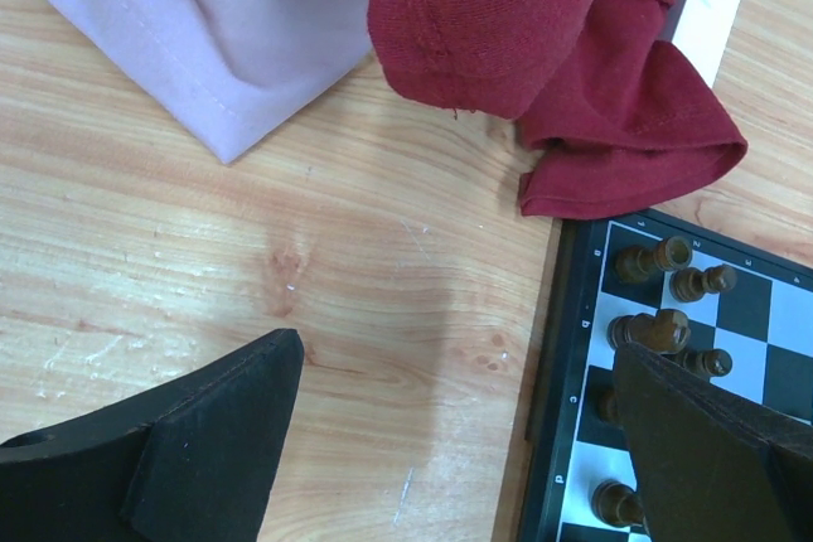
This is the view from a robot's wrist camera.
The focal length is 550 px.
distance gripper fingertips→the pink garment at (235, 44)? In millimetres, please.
141 millimeters

